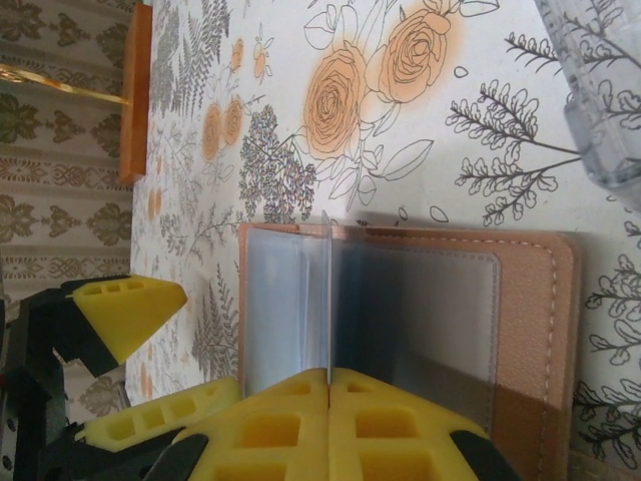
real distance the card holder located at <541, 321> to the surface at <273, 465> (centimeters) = 5.4
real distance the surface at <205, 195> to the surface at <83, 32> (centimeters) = 50.3
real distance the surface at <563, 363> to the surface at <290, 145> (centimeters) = 13.5
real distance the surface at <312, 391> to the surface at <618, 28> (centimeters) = 8.9
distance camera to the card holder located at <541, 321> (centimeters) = 7.3
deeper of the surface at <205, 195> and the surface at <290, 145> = surface at <205, 195>
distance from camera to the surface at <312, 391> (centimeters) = 7.8
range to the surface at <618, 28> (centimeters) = 7.1
